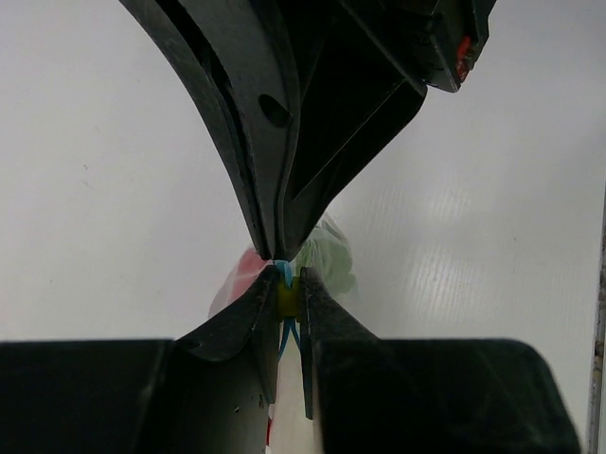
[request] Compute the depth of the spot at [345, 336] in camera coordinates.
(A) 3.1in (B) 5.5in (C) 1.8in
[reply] (A)
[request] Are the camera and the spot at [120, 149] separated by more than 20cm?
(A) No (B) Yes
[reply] (B)
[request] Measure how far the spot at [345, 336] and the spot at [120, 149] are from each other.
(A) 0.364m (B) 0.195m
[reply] (A)
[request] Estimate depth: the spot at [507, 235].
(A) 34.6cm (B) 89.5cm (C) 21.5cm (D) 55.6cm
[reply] (A)
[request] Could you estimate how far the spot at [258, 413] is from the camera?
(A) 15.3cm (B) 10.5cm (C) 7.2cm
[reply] (C)
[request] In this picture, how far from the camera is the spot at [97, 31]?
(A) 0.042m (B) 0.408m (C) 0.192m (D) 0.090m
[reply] (B)
